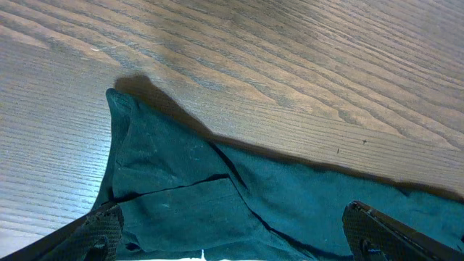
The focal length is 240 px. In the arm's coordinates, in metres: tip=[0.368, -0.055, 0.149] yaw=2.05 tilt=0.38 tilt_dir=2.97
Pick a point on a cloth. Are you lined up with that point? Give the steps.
Cloth: at (222, 201)
Spot straight below the gripper: (198, 144)
Offset right in the picture ≈ 0.024 m
Offset up in the picture ≈ -0.061 m
Picture right, in the arm's axes = (cos(yaw), sin(yaw)) = (cos(2.05), sin(2.05)) = (-0.461, 0.887)
Picture up, in the arm's axes = (-sin(yaw), cos(yaw)) = (-0.887, -0.461)
Move = offset right · picture right + offset up · picture up = 0.024 · (-0.461, 0.887) + (-0.061) · (-0.887, -0.461) = (0.043, 0.049) m
New position = tip + move = (0.368, -0.055) + (0.043, 0.049) = (0.411, -0.006) m
Distance to move = √(0.043² + 0.049²) = 0.065 m
Lined up (within 0.02 m)? 0.065 ≥ 0.02, so no
